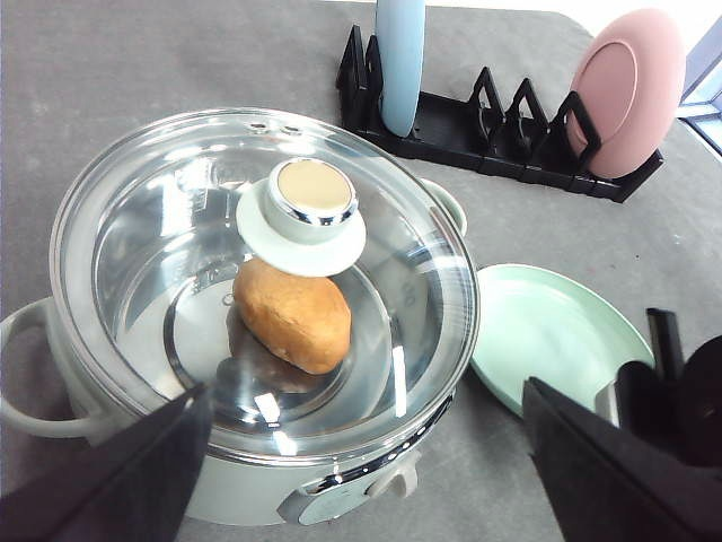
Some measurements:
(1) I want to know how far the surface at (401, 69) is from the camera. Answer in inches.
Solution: approximately 19.6 in
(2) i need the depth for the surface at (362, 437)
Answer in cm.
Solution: approximately 25.7 cm
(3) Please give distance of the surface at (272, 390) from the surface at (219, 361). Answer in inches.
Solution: approximately 1.7 in
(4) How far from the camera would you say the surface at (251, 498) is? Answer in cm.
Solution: approximately 26.2 cm
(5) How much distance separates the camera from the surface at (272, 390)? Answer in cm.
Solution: approximately 36.1 cm
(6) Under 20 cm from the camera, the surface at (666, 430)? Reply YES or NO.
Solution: NO
